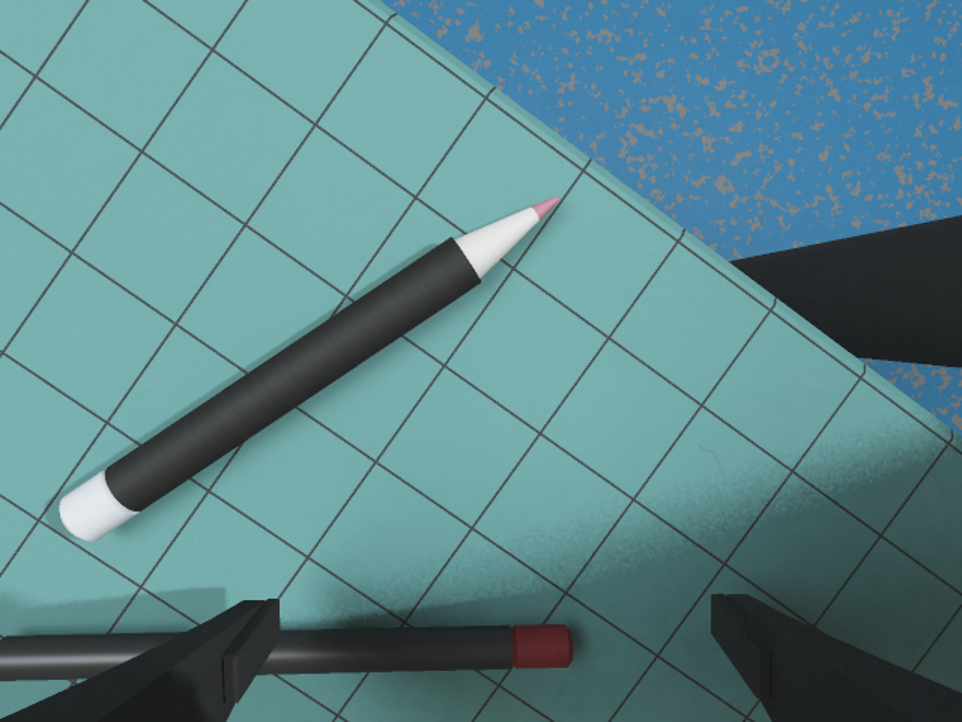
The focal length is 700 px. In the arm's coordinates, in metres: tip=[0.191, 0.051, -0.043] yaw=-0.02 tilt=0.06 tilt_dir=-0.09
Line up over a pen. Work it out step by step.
Pen: pixel (308, 650)
Spot straight below the gripper: (488, 573)
Offset right in the image: about -0.036 m
Offset up in the image: about -0.011 m
Image right, in the arm's axes = (cos(yaw), sin(yaw)) = (cos(-0.02), sin(-0.02)) = (1.000, -0.020)
Image up, in the arm's axes = (-sin(yaw), cos(yaw)) = (0.020, 1.000)
Move = offset right * image right + offset up * image up = -0.036 * (1.000, -0.020) + (-0.011) * (0.020, 1.000) = (-0.036, -0.010) m
Target = tip + move = (0.191, 0.051) + (-0.036, -0.010) = (0.155, 0.041) m
Length of the move = sqrt((-0.036)^2 + (-0.010)^2) = 0.037 m
Already lined up (within 0.02 m)? 0.037 >= 0.02, so no
